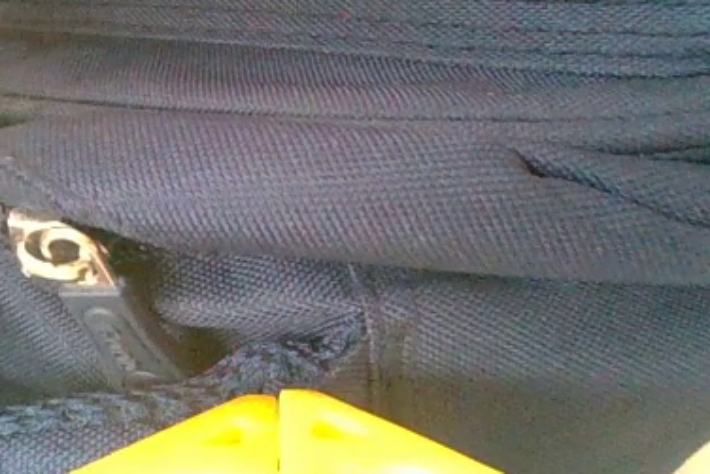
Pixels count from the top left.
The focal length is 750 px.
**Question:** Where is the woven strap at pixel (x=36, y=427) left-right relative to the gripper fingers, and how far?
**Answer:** left: 3.3 cm

